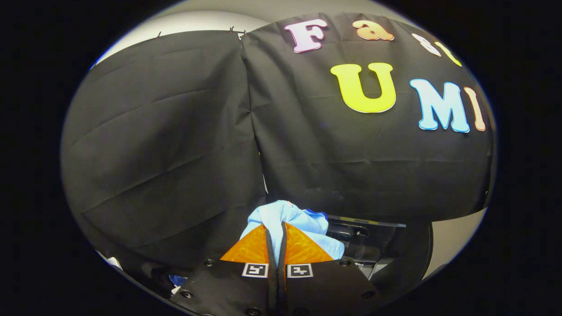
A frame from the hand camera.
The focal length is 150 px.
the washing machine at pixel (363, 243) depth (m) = 0.258
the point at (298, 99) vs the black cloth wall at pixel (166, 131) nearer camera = black cloth wall at pixel (166, 131)
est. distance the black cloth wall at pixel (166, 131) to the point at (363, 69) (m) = 0.986
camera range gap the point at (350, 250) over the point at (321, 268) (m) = 0.225
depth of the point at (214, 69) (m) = 0.629
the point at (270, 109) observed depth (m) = 0.795
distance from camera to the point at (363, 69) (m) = 0.544
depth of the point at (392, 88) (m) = 0.503
